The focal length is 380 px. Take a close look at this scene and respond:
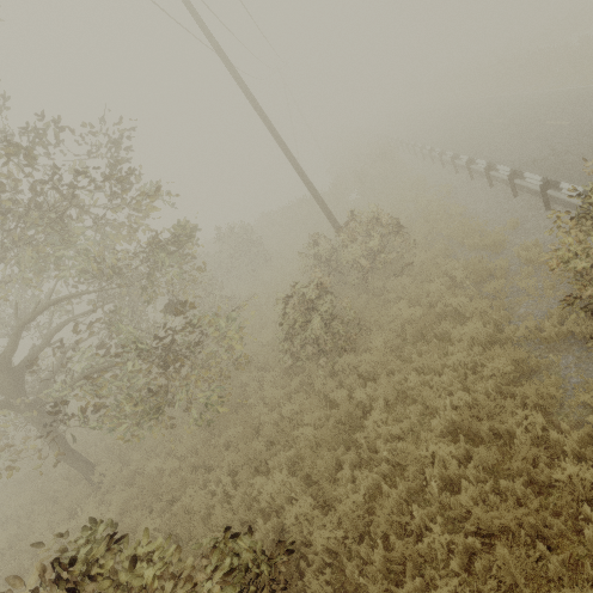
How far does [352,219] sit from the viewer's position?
12433 millimetres

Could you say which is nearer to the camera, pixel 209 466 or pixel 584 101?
pixel 209 466

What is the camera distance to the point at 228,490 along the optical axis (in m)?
8.35

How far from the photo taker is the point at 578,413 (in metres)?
5.73

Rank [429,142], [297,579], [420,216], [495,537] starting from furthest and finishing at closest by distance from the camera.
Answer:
[429,142], [420,216], [297,579], [495,537]

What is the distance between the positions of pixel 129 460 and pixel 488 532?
10.6 meters

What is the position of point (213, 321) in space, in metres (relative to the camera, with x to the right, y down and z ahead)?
(-1.84, 0.56, 8.69)

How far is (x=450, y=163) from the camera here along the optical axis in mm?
20155

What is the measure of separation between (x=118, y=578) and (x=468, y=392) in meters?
6.28

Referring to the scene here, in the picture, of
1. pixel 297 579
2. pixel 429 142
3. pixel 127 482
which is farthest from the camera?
pixel 429 142

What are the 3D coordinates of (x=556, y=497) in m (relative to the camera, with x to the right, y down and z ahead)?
(3.60, 2.78, 5.03)

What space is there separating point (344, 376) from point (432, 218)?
812cm

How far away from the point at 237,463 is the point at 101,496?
4.80 m

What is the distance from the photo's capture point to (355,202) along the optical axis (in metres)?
23.7

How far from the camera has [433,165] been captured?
2178 centimetres

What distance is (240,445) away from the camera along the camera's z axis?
867 centimetres

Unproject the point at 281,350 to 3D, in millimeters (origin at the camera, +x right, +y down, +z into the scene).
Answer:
(-392, 1548, 10844)

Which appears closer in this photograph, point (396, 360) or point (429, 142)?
point (396, 360)

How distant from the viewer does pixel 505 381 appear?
7003mm

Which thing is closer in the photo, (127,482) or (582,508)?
(582,508)

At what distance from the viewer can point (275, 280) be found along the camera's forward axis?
18084 millimetres
